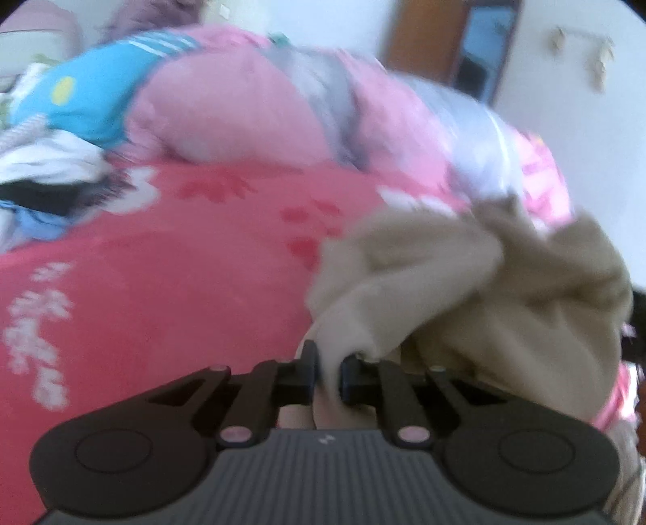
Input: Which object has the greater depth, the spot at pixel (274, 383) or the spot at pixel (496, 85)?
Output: The spot at pixel (496, 85)
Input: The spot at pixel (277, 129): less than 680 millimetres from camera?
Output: Yes
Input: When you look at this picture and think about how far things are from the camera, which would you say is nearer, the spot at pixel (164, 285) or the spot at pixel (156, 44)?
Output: The spot at pixel (164, 285)
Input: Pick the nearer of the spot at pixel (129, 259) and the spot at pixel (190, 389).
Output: The spot at pixel (190, 389)
